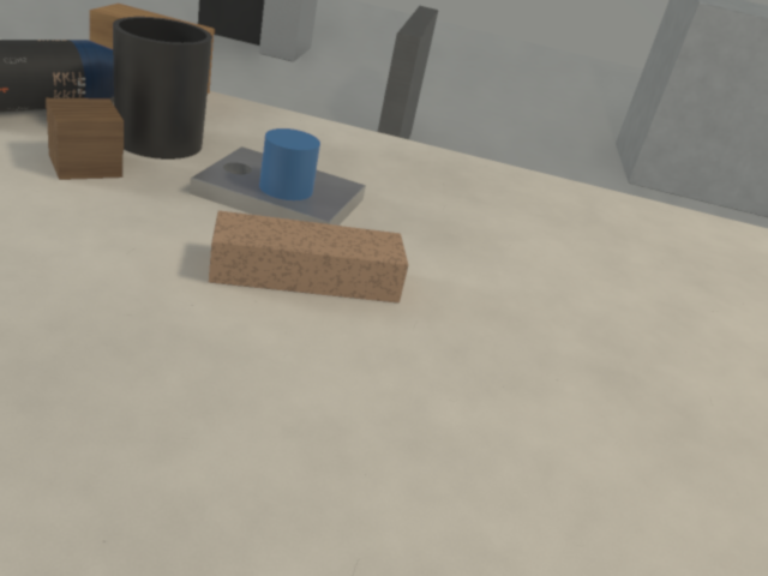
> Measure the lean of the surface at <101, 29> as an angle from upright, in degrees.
0
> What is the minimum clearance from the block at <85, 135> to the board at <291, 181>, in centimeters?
4.4
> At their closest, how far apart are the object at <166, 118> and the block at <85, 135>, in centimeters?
1.1
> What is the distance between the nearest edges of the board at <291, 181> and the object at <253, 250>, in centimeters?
3.0
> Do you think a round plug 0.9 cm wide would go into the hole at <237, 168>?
Yes.
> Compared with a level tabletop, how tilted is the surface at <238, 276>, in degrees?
90
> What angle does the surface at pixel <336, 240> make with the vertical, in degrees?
90
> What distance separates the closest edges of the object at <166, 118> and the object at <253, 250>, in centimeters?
12.3
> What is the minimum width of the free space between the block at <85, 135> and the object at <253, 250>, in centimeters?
10.1
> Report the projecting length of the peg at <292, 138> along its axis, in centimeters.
3.4
